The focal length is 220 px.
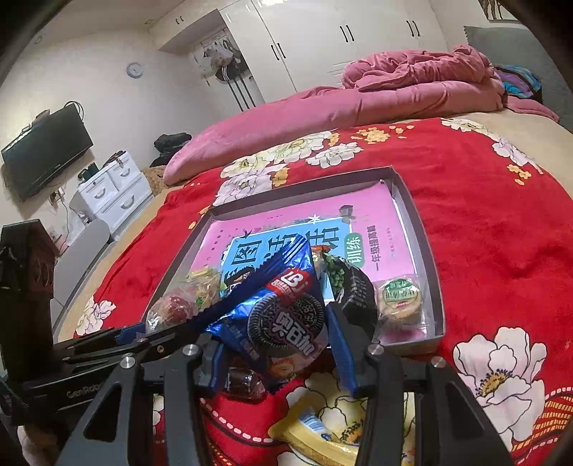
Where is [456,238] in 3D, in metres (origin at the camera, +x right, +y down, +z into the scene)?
(0.169, -0.012, 0.167)

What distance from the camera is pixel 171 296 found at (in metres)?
0.159

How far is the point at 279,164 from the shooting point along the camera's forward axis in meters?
0.446

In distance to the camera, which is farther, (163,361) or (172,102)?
(172,102)

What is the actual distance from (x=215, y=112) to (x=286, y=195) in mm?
3415

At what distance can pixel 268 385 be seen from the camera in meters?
0.101

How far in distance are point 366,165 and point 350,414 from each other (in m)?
0.319

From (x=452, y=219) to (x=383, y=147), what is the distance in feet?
0.667

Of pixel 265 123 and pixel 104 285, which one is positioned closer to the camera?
pixel 104 285

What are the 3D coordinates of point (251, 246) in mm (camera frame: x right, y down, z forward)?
(-43, -5, 289)

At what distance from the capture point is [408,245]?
189 mm

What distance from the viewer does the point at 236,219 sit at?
35.2 cm

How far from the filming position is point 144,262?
38.8 cm

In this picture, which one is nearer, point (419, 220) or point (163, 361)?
point (163, 361)

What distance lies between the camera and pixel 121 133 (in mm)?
1475

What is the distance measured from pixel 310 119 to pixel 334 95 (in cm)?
13.8

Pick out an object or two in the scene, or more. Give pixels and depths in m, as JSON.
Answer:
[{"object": "round green-label cake", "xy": [399, 298], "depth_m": 0.136}, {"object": "dark wrapped sweet", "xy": [244, 384], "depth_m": 0.144}, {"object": "yellow packet", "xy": [322, 430], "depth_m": 0.097}, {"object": "blue Oreo packet", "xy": [287, 315], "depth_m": 0.096}]

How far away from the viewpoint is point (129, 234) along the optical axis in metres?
0.604
